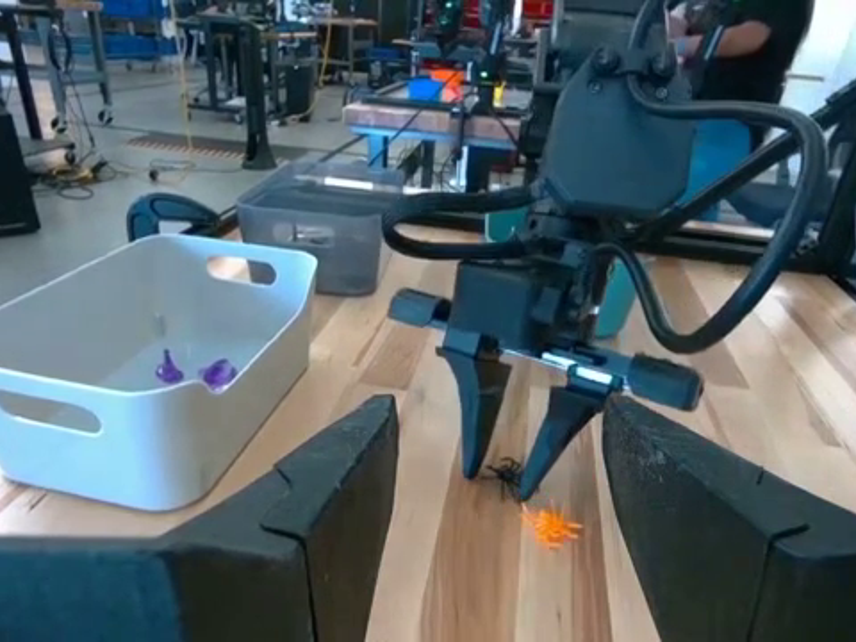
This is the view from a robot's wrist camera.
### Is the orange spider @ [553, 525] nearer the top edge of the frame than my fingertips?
No.

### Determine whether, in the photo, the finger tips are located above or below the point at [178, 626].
Above.

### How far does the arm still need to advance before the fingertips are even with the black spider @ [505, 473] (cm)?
Around 20.5 cm.

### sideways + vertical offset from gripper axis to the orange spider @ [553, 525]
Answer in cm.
4.5 cm to the right, then 15.8 cm down.

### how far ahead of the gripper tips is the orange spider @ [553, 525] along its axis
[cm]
Around 16.7 cm.

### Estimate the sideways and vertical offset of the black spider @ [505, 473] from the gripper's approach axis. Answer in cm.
2.1 cm to the right, then 15.0 cm down.

